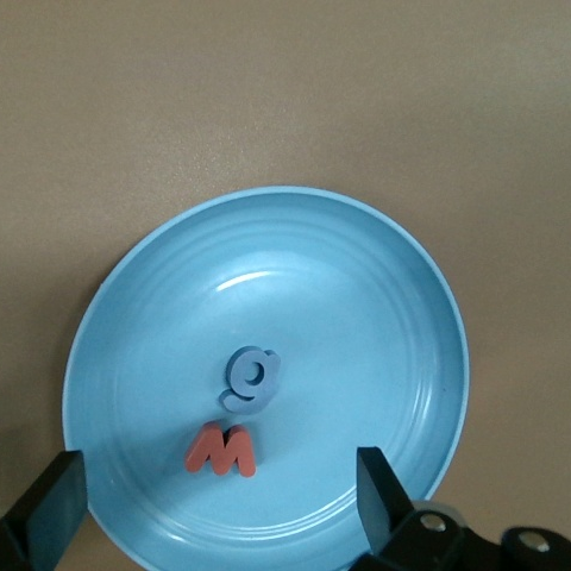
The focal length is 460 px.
Is the red m-shaped letter further than 1cm from the axis the gripper points along?
Answer: yes
In this photo, would you say the round shallow blue plate @ (303, 274) is down or up from the red m-shaped letter?
Answer: up
which way should the gripper go, right or left, to give the round shallow blue plate @ (303, 274) more room?
Answer: left
Advancing 10cm: do the gripper fingertips pass the red m-shaped letter?
Answer: yes
